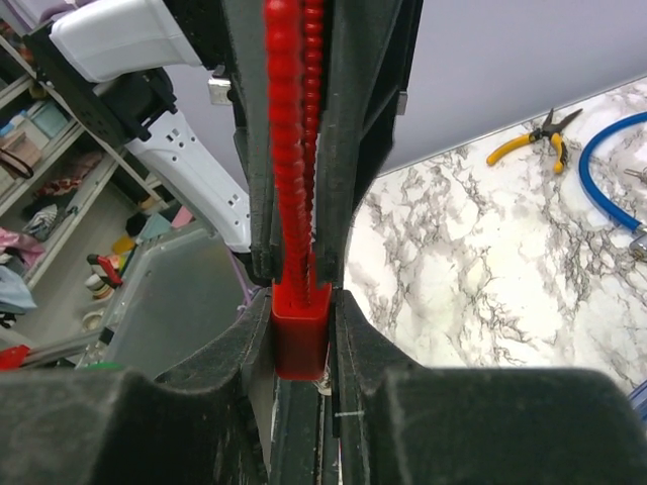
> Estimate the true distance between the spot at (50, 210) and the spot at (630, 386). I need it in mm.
~2540 millimetres
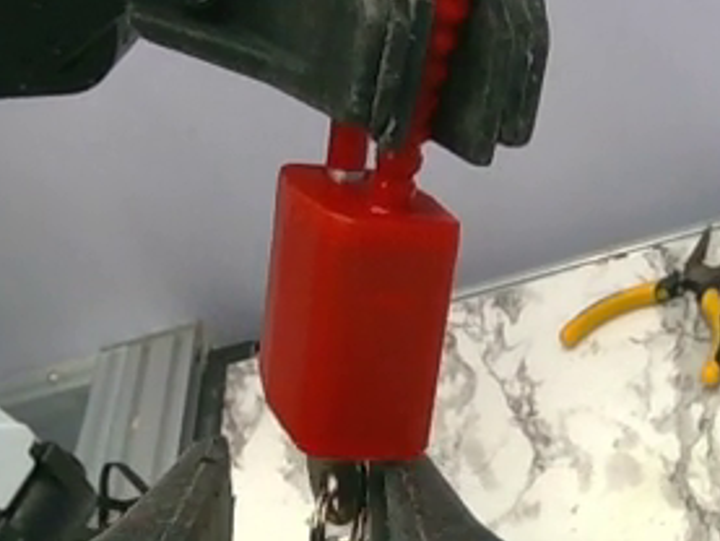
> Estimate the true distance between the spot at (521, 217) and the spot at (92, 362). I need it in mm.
~383 millimetres
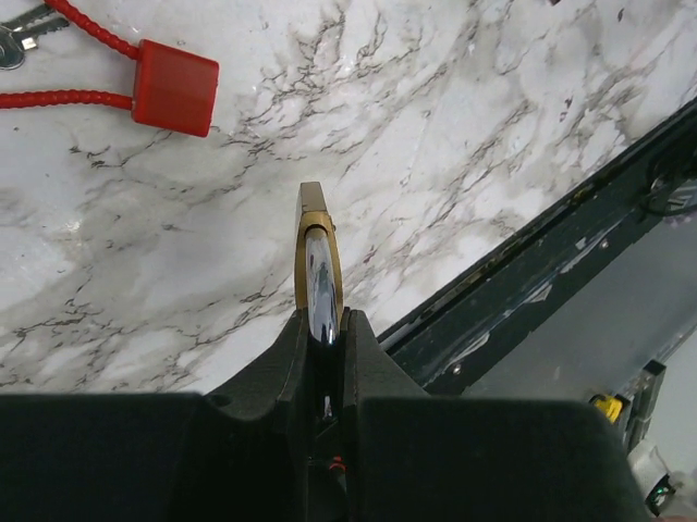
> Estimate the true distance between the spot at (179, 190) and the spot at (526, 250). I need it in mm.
~335 millimetres
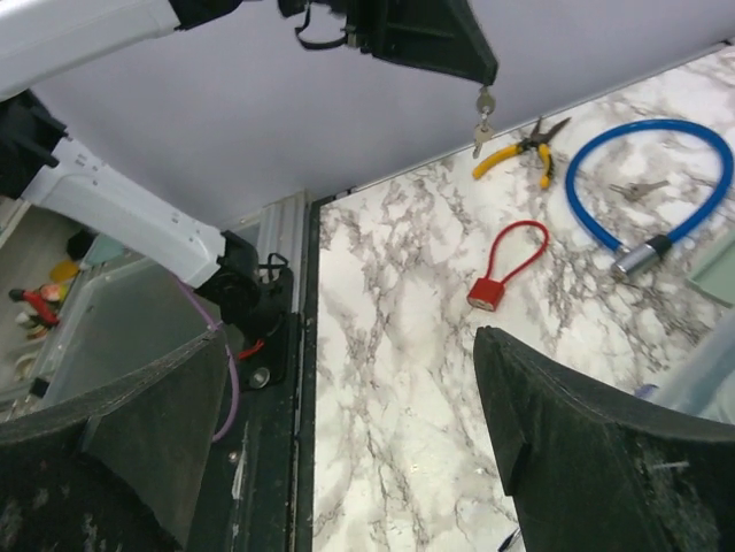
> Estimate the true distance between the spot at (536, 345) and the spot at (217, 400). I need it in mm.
~398 millimetres
